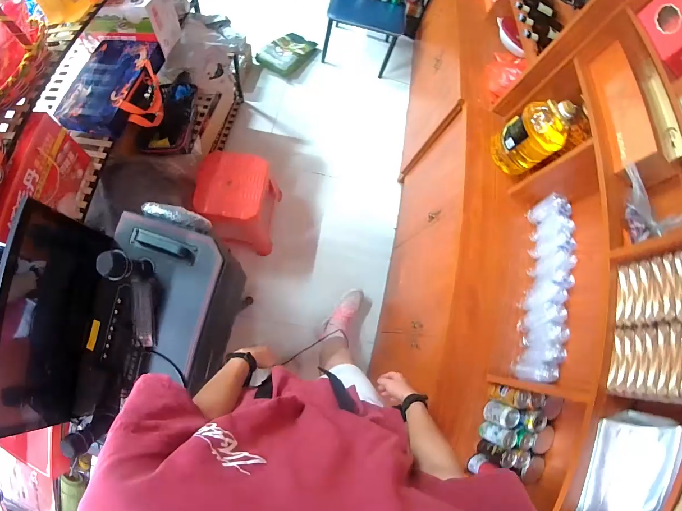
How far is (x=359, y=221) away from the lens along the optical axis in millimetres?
1726

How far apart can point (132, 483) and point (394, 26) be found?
2.098 meters

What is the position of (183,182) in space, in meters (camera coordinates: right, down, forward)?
(-0.592, -0.282, 1.188)

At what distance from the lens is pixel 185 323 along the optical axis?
638 millimetres

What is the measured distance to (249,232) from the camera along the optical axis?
1.352 meters

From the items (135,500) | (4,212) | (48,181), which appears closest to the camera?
(135,500)

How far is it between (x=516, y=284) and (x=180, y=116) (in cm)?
124.0

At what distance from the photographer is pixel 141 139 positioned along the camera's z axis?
1053mm

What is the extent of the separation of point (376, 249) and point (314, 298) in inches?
15.19

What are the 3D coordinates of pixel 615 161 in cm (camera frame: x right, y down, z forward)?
(68.1, -23.5, 62.2)

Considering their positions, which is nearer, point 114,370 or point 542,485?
point 114,370

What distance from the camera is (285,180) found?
1700 millimetres

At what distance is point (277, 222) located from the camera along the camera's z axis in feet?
5.347

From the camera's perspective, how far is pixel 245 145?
169.6 cm

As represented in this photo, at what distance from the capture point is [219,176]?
1261mm

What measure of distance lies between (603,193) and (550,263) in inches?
13.35

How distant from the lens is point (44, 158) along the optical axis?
2.002 feet

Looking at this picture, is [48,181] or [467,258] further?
[467,258]

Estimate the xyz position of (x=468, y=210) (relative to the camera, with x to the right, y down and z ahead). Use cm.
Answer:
(38.7, -13.7, 99.0)

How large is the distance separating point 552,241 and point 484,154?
1.156ft

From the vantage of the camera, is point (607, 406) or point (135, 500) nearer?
point (135, 500)

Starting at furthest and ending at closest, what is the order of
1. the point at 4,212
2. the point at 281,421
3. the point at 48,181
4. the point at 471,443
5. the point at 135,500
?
the point at 471,443, the point at 48,181, the point at 4,212, the point at 281,421, the point at 135,500

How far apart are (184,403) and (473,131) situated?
3.645 ft
